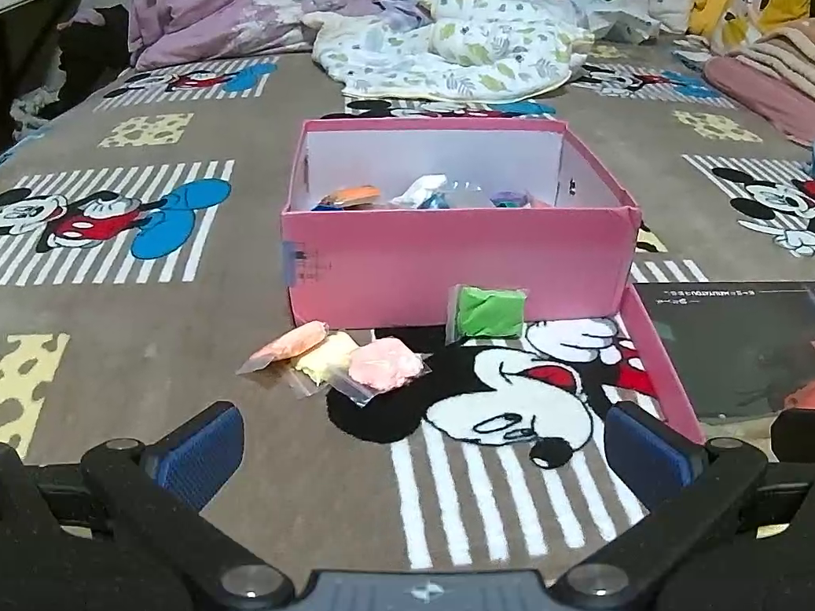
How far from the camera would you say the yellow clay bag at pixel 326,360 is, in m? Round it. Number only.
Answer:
0.44
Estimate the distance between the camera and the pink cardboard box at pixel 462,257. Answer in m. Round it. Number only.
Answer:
0.45
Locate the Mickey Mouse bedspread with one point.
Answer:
61,371
